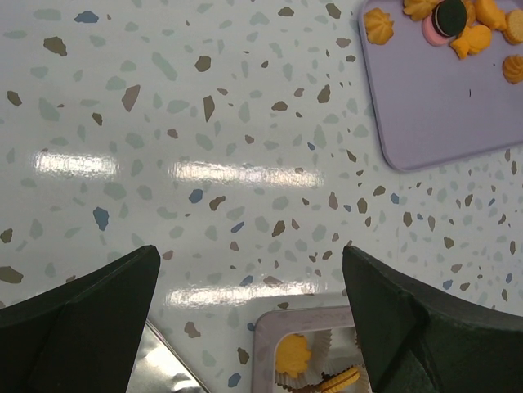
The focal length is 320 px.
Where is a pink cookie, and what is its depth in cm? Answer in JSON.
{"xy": [431, 34], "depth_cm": 40.8}
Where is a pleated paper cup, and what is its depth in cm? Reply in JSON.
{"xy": [319, 340], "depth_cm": 33.8}
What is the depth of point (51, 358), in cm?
7.3
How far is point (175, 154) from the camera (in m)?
0.313
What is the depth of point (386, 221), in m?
0.396
